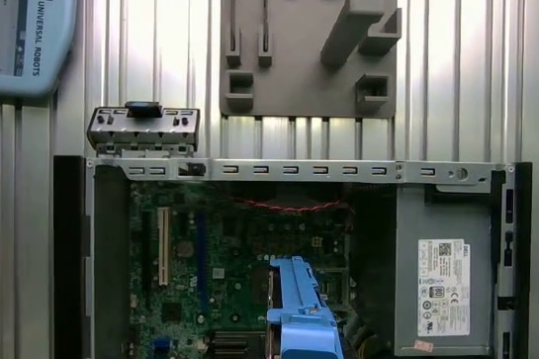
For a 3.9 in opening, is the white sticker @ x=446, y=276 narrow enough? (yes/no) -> Yes
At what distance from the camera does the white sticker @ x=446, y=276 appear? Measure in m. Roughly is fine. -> 0.31 m
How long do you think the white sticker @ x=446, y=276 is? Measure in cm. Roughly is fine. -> 8 cm
